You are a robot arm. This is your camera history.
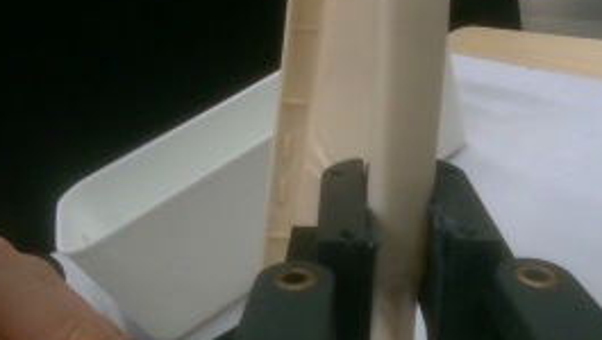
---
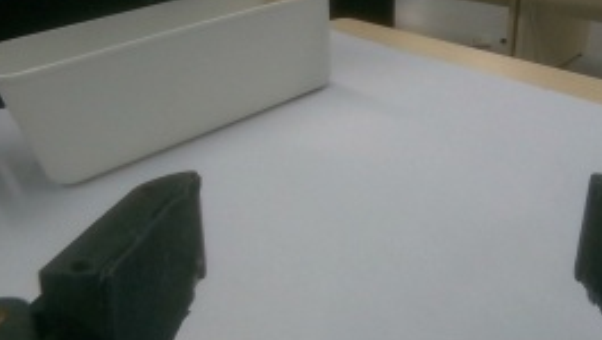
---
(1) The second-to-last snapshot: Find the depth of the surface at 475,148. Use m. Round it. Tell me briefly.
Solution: 0.36 m, roughly.
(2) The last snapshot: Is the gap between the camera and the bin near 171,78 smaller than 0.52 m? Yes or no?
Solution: yes
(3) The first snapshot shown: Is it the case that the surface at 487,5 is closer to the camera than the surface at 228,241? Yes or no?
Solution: no
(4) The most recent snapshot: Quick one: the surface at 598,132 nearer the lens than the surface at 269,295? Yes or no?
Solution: no
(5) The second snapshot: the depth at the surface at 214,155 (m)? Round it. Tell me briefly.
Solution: The camera is 0.40 m from the surface at 214,155.
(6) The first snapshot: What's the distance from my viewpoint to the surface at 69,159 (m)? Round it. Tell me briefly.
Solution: Approximately 0.86 m.
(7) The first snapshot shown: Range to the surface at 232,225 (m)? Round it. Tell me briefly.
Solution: Somewhere near 0.30 m.
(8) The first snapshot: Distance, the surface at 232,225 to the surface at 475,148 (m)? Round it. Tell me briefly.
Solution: ~0.19 m
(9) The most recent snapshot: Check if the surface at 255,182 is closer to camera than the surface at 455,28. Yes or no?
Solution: yes
